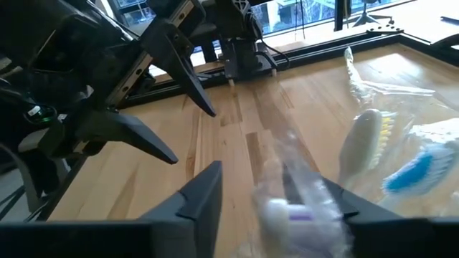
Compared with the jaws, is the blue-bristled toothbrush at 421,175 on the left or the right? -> Right
